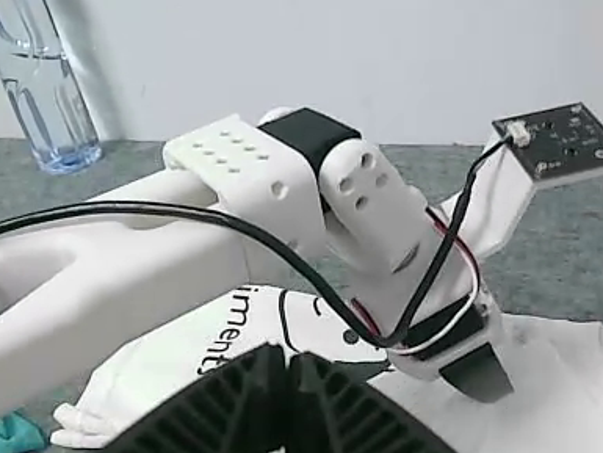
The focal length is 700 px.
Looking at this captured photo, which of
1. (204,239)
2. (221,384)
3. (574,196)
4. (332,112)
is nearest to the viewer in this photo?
(221,384)

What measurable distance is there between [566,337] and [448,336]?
0.485 ft

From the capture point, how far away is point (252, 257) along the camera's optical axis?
0.234m

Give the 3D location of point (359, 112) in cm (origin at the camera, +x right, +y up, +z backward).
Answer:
(5.3, 10.4, -63.7)

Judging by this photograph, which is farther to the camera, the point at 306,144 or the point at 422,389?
the point at 422,389

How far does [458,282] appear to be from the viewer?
27.2 cm

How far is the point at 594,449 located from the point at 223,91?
1.532 ft

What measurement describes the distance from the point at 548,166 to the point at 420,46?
1.167 ft

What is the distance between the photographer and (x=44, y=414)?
1.417 feet

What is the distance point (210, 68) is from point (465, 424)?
428 millimetres

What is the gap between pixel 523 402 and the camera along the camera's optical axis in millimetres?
365

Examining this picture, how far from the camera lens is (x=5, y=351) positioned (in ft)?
0.628

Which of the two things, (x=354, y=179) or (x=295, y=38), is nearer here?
(x=354, y=179)

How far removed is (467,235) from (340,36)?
370mm

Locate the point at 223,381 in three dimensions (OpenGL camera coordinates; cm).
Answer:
(-1.3, -2.5, -11.6)

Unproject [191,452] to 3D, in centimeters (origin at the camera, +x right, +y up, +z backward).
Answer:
(-1.5, -3.1, -9.7)

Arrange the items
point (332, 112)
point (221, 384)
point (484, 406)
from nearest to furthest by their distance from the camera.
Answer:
point (221, 384), point (484, 406), point (332, 112)

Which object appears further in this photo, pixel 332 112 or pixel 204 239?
pixel 332 112

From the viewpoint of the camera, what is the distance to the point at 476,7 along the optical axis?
0.549m

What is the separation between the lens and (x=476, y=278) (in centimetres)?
27.2

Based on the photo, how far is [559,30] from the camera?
1.765ft

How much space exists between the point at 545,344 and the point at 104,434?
0.257 meters

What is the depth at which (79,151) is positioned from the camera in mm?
704
